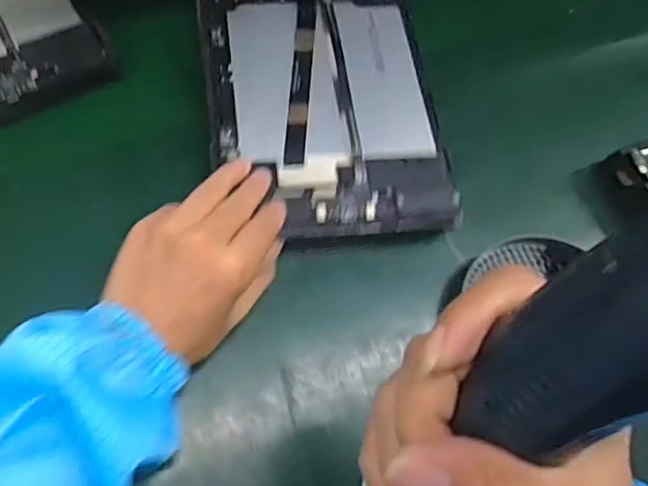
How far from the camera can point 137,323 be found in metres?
0.29

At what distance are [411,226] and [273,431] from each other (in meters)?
0.15

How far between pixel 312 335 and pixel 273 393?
4.2 centimetres

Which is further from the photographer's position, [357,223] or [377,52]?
[377,52]

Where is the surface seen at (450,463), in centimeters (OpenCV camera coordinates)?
(3.3, 6.0, 17.6)

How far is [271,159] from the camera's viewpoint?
14.88 inches

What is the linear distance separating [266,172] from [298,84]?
77mm

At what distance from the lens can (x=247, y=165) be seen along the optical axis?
0.36 metres

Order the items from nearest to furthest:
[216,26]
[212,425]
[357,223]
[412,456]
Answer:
1. [412,456]
2. [212,425]
3. [357,223]
4. [216,26]

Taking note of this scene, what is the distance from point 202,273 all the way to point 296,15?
0.752 ft

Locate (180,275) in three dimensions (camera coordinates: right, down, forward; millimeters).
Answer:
(-73, 16, 290)

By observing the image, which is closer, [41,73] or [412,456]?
[412,456]

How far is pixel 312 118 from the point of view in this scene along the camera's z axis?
0.40 metres

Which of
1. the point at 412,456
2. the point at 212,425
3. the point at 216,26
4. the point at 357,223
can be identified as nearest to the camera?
the point at 412,456

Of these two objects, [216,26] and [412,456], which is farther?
[216,26]

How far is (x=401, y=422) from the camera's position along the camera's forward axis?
196 mm

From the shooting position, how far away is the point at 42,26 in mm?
392

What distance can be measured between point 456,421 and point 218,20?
0.33 m

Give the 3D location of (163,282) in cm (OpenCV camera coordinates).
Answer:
(-8.1, 2.0, 29.0)

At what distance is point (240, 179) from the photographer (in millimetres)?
353

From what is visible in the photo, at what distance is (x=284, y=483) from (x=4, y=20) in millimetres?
367

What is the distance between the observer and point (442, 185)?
392 mm

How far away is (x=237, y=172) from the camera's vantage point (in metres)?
0.35
